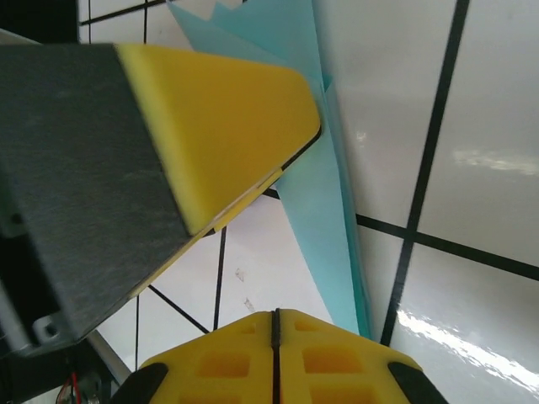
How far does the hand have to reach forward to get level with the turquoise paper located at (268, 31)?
Estimated 0.104m.
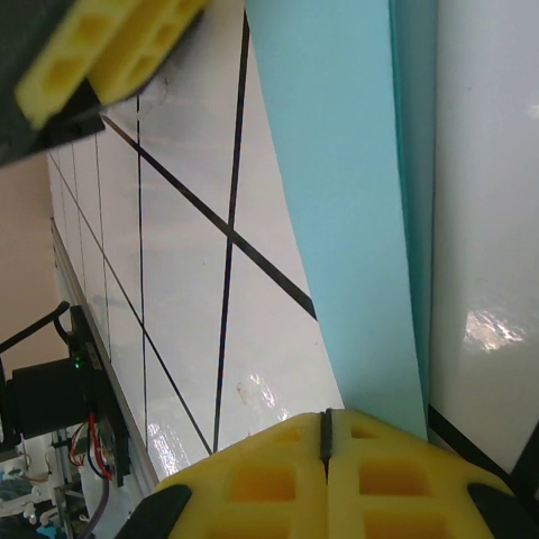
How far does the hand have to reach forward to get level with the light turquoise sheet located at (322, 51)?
Estimated 0.019m.
